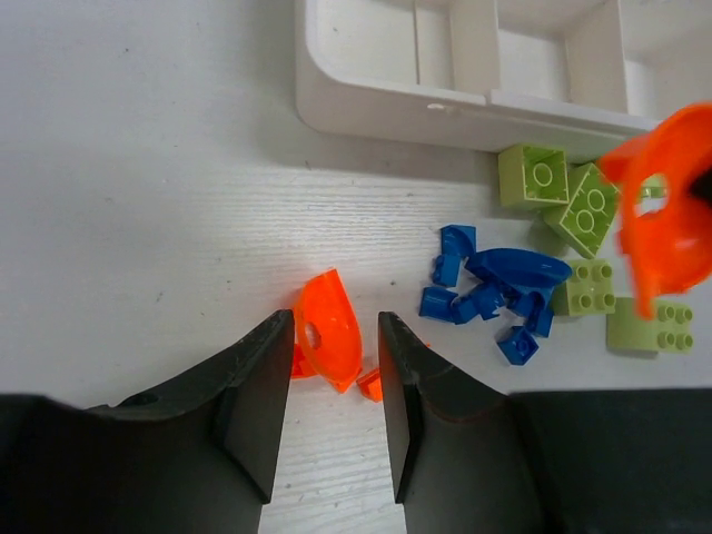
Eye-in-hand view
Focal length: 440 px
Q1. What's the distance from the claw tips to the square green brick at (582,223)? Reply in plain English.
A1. The gap is 17.6 cm.

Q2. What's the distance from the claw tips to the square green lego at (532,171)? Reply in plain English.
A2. The gap is 15.0 cm.

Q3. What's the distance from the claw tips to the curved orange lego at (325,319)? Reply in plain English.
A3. The gap is 4.7 cm.

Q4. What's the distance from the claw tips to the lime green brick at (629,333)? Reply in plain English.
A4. The gap is 20.7 cm.

